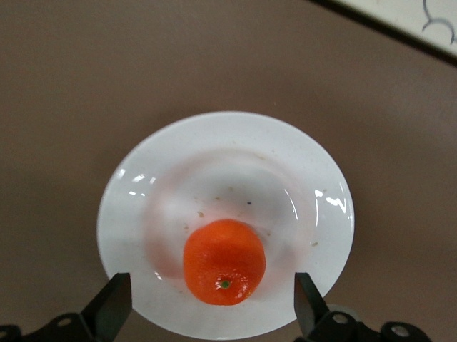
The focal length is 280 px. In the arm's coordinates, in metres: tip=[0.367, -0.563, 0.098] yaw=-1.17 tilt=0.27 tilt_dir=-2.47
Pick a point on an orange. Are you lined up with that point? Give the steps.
Orange: pixel (224, 254)
Where the gripper would land: (211, 202)
Error right in the picture ≈ 0.008 m
Error up in the picture ≈ -0.021 m
Picture right, in the arm's axes = (cos(yaw), sin(yaw)) = (cos(-1.17), sin(-1.17)) = (0.390, -0.921)
Picture up, in the arm's axes = (-sin(yaw), cos(yaw)) = (0.921, 0.390)
Move = error right * picture right + error up * picture up = 0.008 * (0.390, -0.921) + (-0.021) * (0.921, 0.390) = (-0.016, -0.016) m
Goal = tip + move = (0.367, -0.563) + (-0.016, -0.016) = (0.351, -0.579) m
Distance to move = sqrt((-0.016)^2 + (-0.016)^2) = 0.023 m
Lined up (within 0.02 m)? 0.023 >= 0.02, so no
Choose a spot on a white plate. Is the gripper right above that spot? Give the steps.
White plate: pixel (246, 167)
Where the gripper would land: (211, 202)
Error right in the picture ≈ 0.034 m
Error up in the picture ≈ 0.033 m
Picture right, in the arm's axes = (cos(yaw), sin(yaw)) = (cos(-1.17), sin(-1.17)) = (0.390, -0.921)
Picture up, in the arm's axes = (-sin(yaw), cos(yaw)) = (0.921, 0.390)
Move = error right * picture right + error up * picture up = 0.034 * (0.390, -0.921) + 0.033 * (0.921, 0.390) = (0.044, -0.018) m
Goal = tip + move = (0.367, -0.563) + (0.044, -0.018) = (0.411, -0.581) m
Distance to move = sqrt(0.044^2 + (-0.018)^2) = 0.048 m
Lined up (within 0.02 m)? 0.048 >= 0.02, so no
